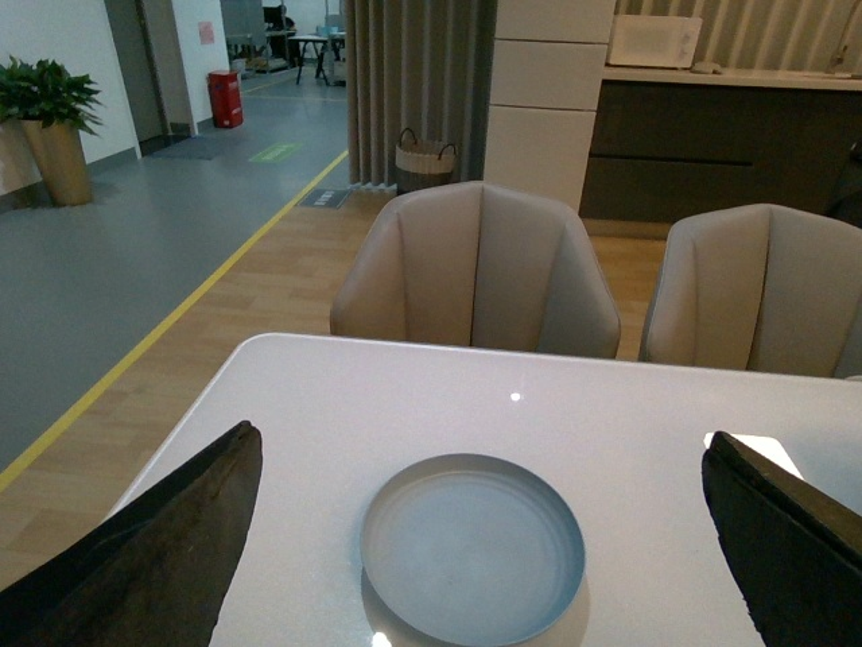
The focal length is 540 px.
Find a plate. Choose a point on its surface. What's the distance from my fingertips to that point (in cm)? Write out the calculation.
Where the fingertips would meet: pixel (477, 444), depth ~ 10.2 cm
Plate: pixel (474, 556), depth ~ 48.1 cm
Ahead = object depth - fingertip depth = 48.1 - 10.2 = 37.9 cm
Right of the fingertips ~ 3.1 cm
Down from the fingertips ~ 18.1 cm
Straight-line distance = sqrt(ahead**2 + right**2 + down**2) = sqrt(37.9**2 + 3.1**2 + 18.1**2) = 42.1 cm
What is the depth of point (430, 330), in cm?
98.5
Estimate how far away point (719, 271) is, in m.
0.880
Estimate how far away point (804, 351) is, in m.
0.919
